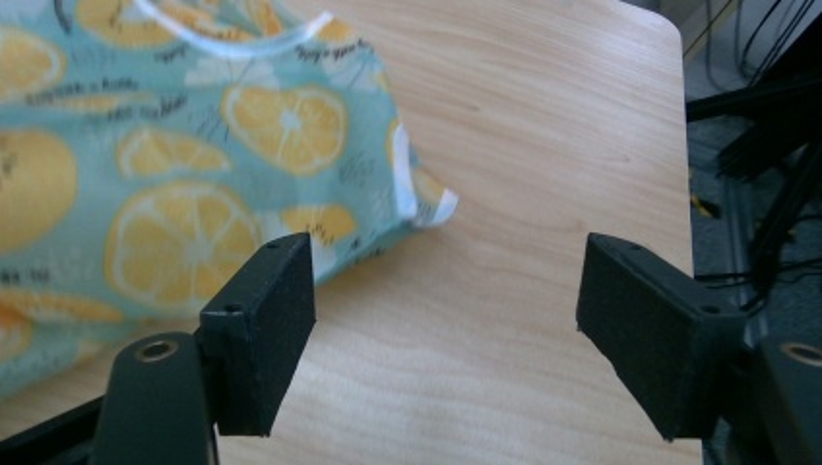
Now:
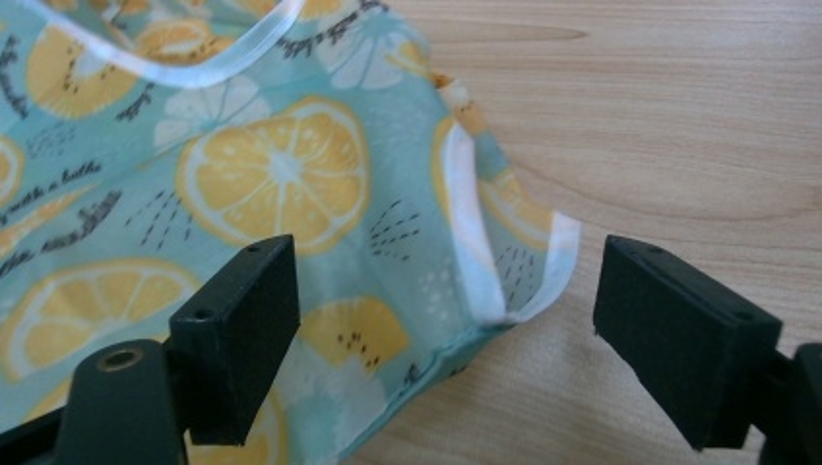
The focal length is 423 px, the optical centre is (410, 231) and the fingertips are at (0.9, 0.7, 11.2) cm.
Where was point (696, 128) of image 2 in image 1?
[529, 177]
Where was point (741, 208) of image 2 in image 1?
[544, 222]
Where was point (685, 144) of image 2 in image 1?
[521, 183]
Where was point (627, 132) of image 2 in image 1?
[492, 170]
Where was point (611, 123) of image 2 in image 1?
[484, 162]
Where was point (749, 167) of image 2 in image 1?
[551, 203]
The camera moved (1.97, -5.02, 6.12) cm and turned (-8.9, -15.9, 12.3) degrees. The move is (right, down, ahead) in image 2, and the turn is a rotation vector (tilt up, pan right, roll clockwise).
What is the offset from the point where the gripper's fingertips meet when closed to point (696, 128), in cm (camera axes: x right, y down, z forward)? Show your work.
Same point in image 1: (529, 177)
Lens distortion: small
Corrected for the turn = (529, 177) rotated by (8.9, 15.9, -12.3) degrees = (652, 54)
Disparity in y = 54 − 128 = -74 px
Pixels from centre = 54 − 231 = -177 px
Depth = (focal length × move down − pixels from centre × move ahead) / disparity = (423 × (-5.02) − (-177) × 6.12) / (-74) = (-2123.46 − (-1083.24)) / (-74) = -1040.22 / (-74) = 14.1 cm
Right of the camera ≈ 9.7 cm
Down from the camera ≈ -3.5 cm
From the fingertips = (right, down, depth) − fingertips = (9.7, -3.5, 14.1) − (0.9, 0.7, 11.2) = (8.8, -4.2, 2.9) cm
Between the fingers? no
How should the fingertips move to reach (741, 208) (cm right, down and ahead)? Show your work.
Same point in image 1: (544, 222)
Lens distortion: small
Corrected for the turn = (544, 222) rotated by (8.9, 15.9, -12.3) degrees = (680, 102)
Disparity in y = 102 − 208 = -106 px
Pixels from centre = 102 − 231 = -129 px
Depth = (focal length × move down − pixels from centre × move ahead) / disparity = (423 × (-5.02) − (-129) × 6.12) / (-106) = (-2123.46 − (-789.48)) / (-106) = -1333.98 / (-106) = 12.6 cm
Right of the camera = (x − centre x) × depth / focal length = (741 − 410) × 12.6 / 423 = 9.9 cm
Down from the camera = (y − centre y) × depth / focal length = (208 − 231) × 12.6 / 423 = -0.7 cm
From the fingertips = (right, down, depth) − fingertips = (9.9, -0.7, 12.6) − (0.9, 0.7, 11.2) = (9.0, -1.4, 1.4) cm
Between the fingers? no
